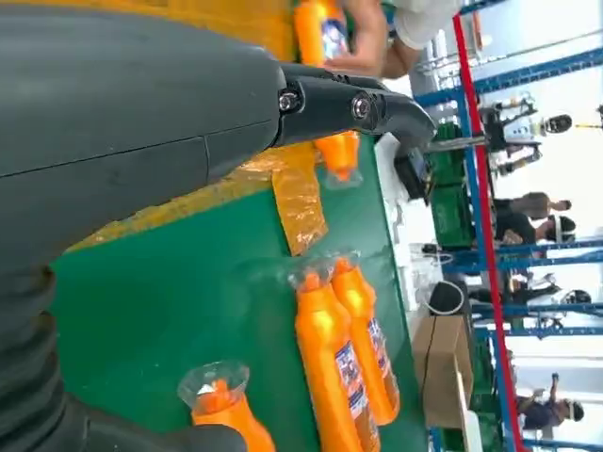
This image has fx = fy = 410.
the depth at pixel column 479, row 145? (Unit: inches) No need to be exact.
91

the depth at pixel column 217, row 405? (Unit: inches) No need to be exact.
15

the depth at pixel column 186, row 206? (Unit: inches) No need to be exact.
17

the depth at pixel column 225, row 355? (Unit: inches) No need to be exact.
17

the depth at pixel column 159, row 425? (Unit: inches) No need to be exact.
14

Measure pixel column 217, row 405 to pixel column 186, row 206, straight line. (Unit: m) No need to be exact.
0.19

